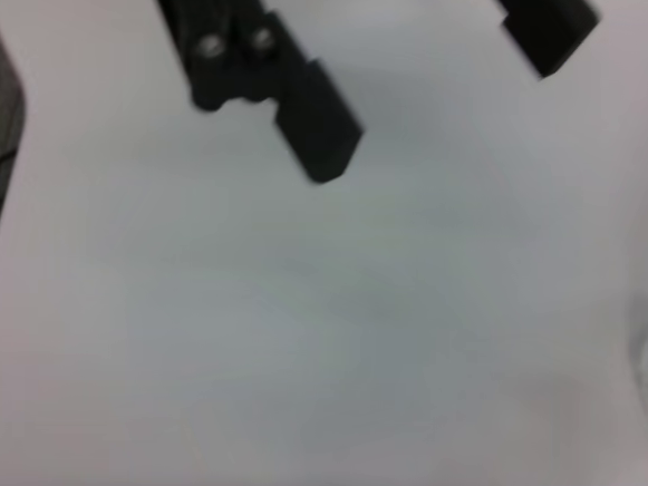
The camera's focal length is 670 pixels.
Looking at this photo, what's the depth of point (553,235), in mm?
262 millimetres
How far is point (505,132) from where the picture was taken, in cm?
28.0 centimetres
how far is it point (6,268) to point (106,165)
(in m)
0.049 metres
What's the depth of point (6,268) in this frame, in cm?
22.7 centimetres
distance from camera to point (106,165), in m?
0.247 metres
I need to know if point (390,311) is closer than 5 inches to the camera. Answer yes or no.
no
